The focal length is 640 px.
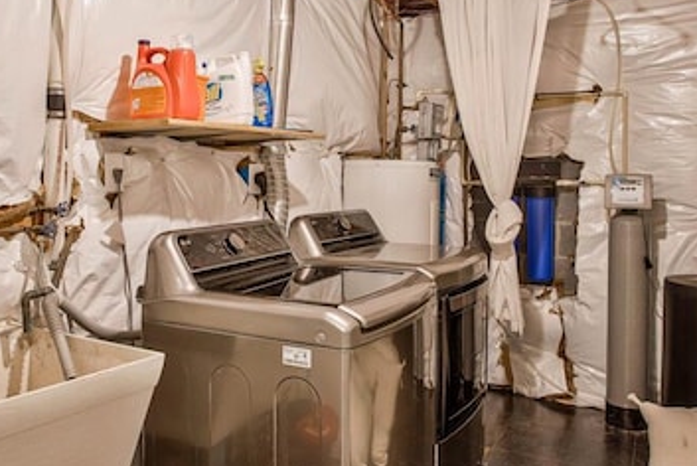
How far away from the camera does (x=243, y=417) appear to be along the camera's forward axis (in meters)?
1.75

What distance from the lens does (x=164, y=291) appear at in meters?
1.89

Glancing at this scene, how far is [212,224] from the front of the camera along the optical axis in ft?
7.78

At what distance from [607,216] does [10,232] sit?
2.99 meters

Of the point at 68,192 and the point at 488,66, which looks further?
the point at 488,66

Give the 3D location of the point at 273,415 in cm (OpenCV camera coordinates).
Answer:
(-20, 47, 170)

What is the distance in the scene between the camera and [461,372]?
256 centimetres

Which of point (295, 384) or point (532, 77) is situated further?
point (532, 77)

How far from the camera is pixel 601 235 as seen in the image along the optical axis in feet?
11.8

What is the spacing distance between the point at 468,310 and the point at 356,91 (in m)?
1.32

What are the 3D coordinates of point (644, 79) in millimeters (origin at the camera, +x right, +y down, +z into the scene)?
(1599, -836, 3466)

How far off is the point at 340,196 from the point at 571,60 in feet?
5.13

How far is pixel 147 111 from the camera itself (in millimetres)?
1877

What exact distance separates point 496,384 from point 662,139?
1.67 meters

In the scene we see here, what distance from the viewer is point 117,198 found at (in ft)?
6.56

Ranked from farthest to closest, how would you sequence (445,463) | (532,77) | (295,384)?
(532,77) → (445,463) → (295,384)

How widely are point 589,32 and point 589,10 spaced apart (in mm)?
125

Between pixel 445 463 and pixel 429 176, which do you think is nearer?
pixel 445 463

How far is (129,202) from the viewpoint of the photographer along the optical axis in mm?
2039

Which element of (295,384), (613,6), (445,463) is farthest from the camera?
(613,6)

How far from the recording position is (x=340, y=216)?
288 cm

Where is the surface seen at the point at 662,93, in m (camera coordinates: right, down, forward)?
(1.67, -0.75, 3.43)

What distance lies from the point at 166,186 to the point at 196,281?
0.44m
